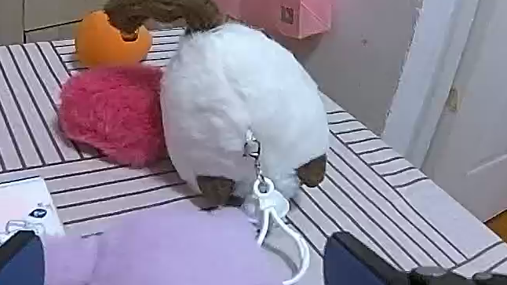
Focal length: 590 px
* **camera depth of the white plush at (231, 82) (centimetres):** 24
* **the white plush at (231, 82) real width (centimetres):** 7
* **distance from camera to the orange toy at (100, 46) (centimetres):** 36
